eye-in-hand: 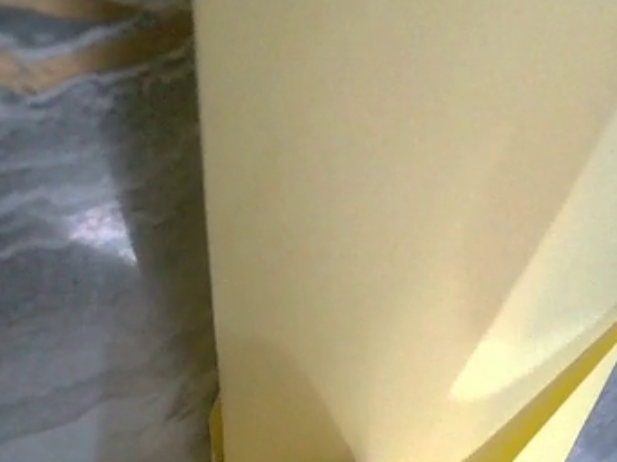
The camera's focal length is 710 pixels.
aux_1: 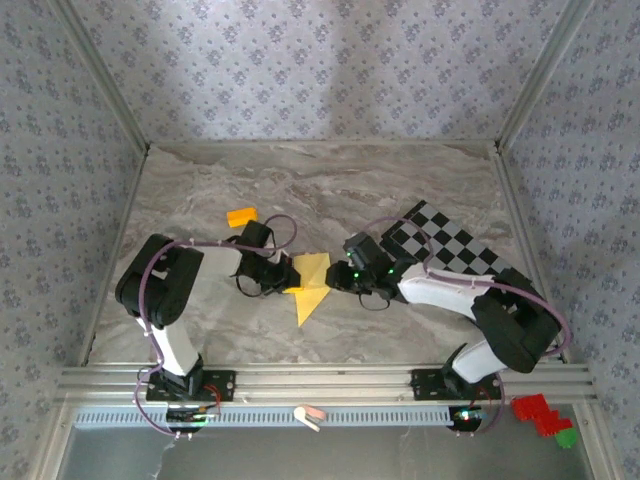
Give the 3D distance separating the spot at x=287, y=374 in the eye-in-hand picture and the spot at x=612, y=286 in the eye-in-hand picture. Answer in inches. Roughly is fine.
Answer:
3
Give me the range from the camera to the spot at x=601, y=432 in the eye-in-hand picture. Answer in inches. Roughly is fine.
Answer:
8
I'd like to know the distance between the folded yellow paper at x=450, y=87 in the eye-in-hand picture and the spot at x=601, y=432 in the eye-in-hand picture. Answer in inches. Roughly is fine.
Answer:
6
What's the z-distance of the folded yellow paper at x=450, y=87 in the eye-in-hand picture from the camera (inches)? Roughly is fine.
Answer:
3
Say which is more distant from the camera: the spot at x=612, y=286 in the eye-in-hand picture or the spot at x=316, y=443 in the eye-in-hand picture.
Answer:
spot at x=612, y=286 in the eye-in-hand picture
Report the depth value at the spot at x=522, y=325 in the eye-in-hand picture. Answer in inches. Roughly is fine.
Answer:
4
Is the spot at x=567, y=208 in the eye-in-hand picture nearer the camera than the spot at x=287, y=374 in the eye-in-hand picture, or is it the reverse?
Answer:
spot at x=287, y=374 in the eye-in-hand picture
